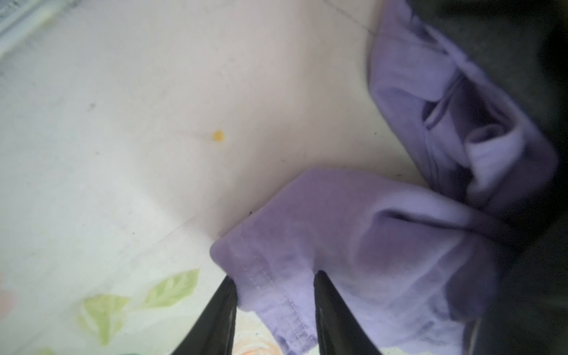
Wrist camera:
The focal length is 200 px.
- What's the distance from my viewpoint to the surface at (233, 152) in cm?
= 8.8
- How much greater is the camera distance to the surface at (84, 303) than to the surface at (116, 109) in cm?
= 2.0
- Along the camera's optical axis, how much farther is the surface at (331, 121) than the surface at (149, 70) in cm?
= 2.1
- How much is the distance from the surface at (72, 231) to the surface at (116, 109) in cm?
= 5.3
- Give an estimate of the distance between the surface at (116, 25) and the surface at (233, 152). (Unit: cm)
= 5.5
